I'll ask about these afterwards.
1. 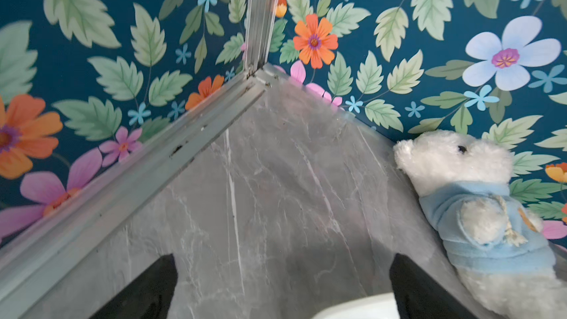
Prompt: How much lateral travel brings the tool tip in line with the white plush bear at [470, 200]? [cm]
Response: 18.8 to the right

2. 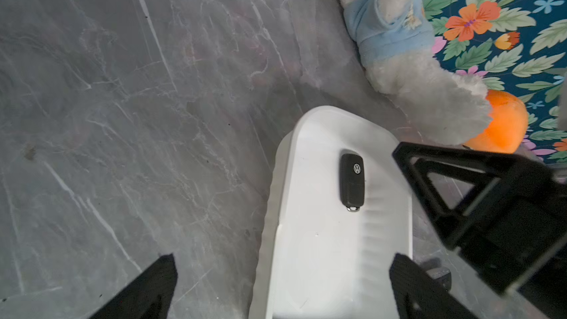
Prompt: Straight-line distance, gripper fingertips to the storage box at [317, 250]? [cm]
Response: 18.5

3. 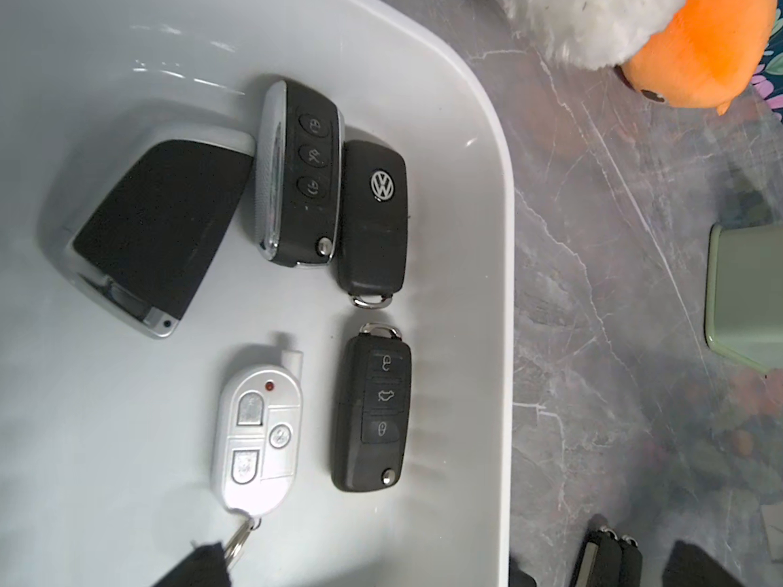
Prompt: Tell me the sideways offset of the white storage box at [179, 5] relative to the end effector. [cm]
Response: 8.1 to the left

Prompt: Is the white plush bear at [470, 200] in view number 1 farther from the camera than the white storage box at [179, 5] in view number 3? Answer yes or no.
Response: Yes

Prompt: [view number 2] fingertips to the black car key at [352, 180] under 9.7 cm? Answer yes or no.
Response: No

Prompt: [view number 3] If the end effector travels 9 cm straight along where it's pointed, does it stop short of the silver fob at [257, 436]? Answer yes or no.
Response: No

